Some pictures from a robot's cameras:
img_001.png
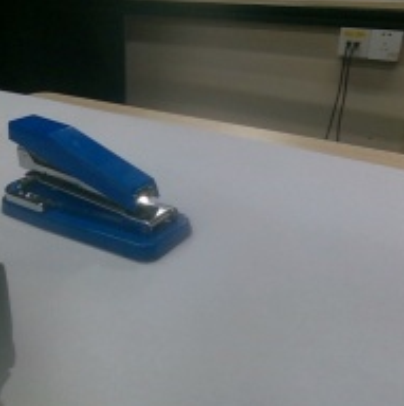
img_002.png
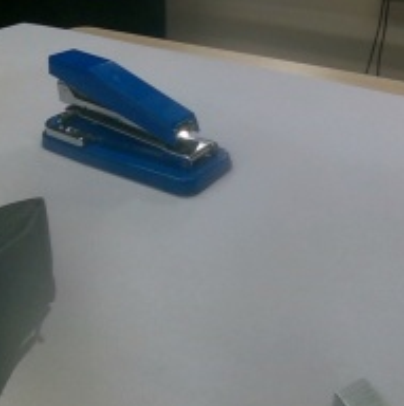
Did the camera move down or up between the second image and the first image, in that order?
Up.
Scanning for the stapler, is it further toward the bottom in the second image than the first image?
No.
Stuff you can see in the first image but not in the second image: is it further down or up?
Up.
